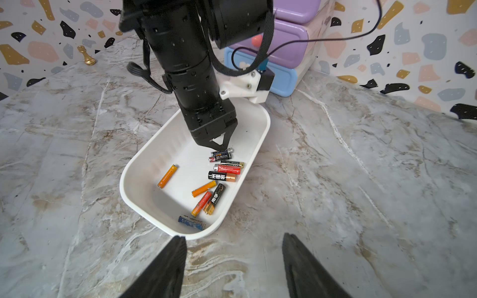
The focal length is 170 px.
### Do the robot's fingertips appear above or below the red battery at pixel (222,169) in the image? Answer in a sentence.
The robot's fingertips appear below the red battery at pixel (222,169) in the image.

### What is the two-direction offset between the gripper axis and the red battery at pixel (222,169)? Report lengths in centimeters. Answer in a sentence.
The sideways and vertical offset from the gripper's axis to the red battery at pixel (222,169) is 2.5 centimeters left and 8.0 centimeters down.

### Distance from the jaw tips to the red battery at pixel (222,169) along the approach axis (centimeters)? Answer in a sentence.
Along where the gripper points, the separation between its tips and the red battery at pixel (222,169) is 19.3 centimeters.

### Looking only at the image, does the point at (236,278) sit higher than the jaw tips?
No.

